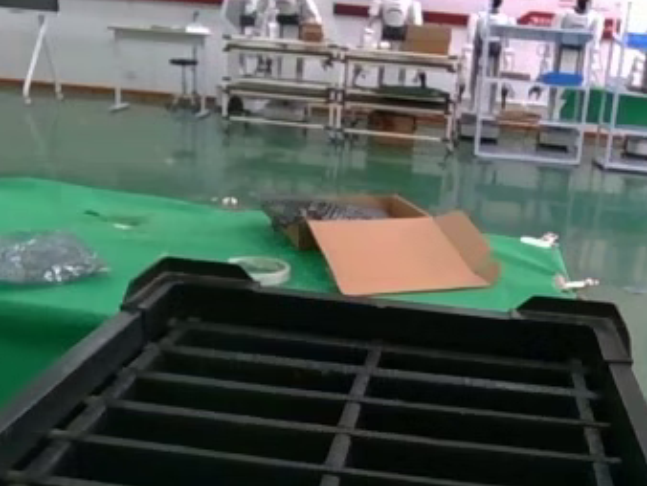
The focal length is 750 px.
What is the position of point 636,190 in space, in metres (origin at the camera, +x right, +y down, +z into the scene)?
(2.398, -0.407, 5.568)

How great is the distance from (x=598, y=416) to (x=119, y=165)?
4899 mm

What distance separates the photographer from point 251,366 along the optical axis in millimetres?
493

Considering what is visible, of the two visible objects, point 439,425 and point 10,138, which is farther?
point 10,138

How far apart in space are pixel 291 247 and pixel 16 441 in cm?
89.2

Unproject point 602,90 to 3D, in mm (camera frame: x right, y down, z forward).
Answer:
(2180, -1195, 5747)

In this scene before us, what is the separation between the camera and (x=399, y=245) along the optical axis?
3.916 ft

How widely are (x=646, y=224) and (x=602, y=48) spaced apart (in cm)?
226.7

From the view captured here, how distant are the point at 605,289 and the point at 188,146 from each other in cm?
351.0

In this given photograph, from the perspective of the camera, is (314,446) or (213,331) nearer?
(314,446)

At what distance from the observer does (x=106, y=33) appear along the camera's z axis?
7325mm

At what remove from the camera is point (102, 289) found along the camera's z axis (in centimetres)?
103.6

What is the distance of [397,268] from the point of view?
1.131 meters

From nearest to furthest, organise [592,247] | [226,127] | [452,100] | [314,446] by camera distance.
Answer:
[314,446] < [592,247] < [452,100] < [226,127]

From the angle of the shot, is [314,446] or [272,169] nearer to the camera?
[314,446]

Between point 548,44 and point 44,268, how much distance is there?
5.760 meters

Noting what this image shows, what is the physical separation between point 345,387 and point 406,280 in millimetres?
635

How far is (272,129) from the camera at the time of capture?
6759mm

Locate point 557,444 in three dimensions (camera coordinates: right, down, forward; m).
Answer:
(0.134, 0.116, 0.413)

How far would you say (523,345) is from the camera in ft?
1.682

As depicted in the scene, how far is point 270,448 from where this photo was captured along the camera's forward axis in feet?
1.361

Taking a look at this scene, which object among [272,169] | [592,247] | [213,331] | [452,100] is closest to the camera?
[213,331]

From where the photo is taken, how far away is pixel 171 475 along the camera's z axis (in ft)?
1.275
